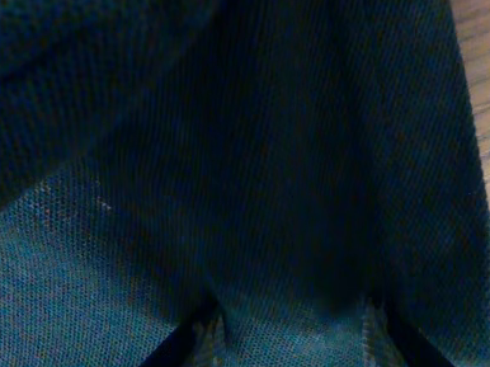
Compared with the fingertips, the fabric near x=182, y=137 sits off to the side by 2.0 cm to the left.
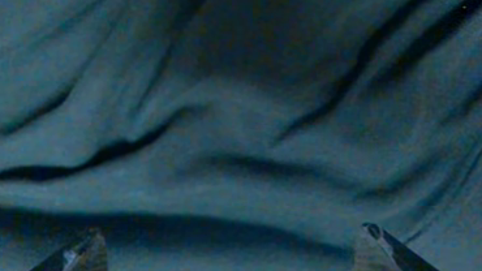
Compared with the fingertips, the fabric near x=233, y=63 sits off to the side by 0.2 cm to the right.
